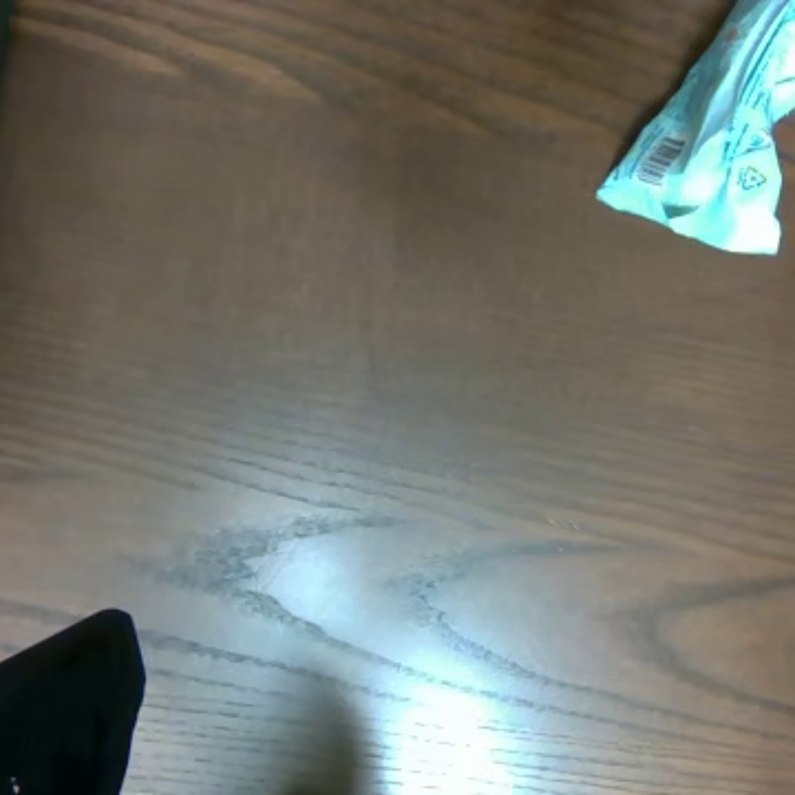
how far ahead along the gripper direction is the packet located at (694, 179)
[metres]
Roughly 0.233 metres.

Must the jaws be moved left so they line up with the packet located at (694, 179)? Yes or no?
no

